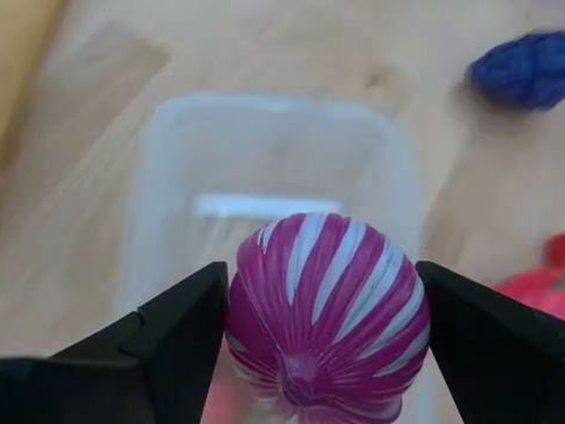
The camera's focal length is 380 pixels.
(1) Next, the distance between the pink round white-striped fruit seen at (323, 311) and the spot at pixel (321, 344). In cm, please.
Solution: The distance separating the pink round white-striped fruit seen at (323, 311) and the spot at pixel (321, 344) is roughly 0.7 cm.
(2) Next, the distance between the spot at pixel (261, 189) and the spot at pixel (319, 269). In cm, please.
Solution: The distance separating the spot at pixel (261, 189) and the spot at pixel (319, 269) is roughly 13.6 cm.
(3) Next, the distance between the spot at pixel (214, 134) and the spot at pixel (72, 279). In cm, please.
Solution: The distance separating the spot at pixel (214, 134) and the spot at pixel (72, 279) is roughly 10.8 cm.
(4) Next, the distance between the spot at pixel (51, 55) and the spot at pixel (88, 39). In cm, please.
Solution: The distance separating the spot at pixel (51, 55) and the spot at pixel (88, 39) is roughly 2.4 cm.
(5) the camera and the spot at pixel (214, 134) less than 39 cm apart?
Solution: Yes
